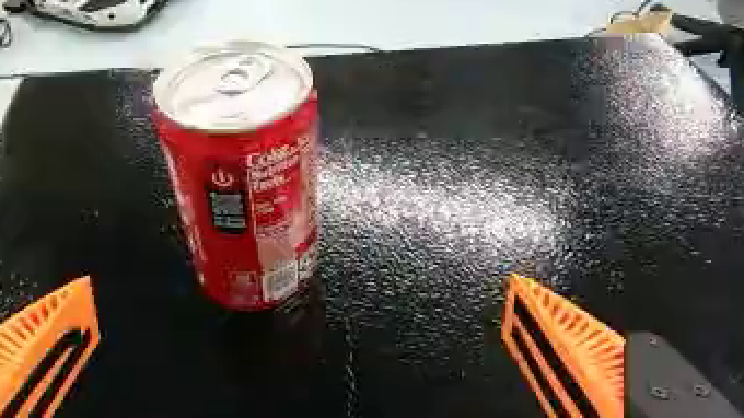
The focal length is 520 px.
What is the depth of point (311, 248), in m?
0.225
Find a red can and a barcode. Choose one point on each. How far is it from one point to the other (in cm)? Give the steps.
Red can: at (237, 106), depth: about 17.3 cm
Barcode: at (281, 281), depth: about 22.4 cm
Gap across the image: about 6.9 cm
Depth gap = 22.4 - 17.3 = 5.1 cm
Total distance = sqrt(gap across the image^2 + depth gap^2) = sqrt(6.9^2 + 5.1^2) = 8.6 cm
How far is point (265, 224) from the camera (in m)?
0.194
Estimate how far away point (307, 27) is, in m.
1.958
